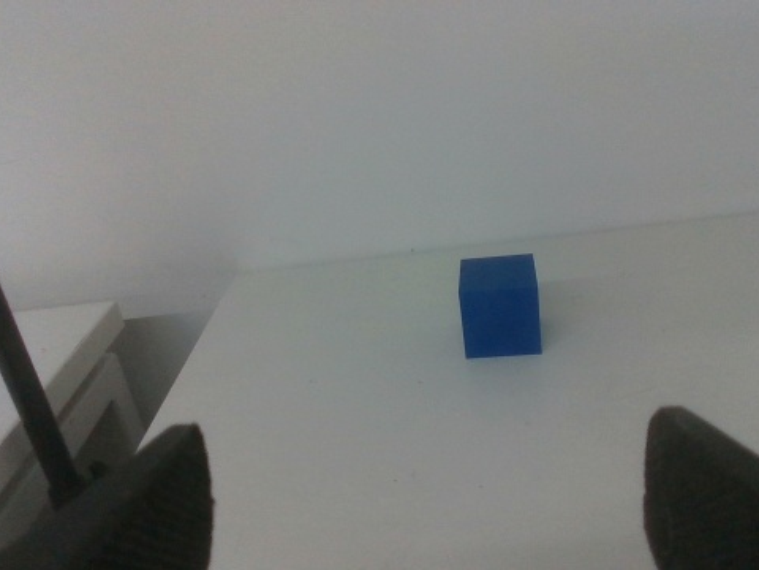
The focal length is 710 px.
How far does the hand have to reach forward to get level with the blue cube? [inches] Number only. 12.6
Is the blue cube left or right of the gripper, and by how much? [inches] 2.1 to the right
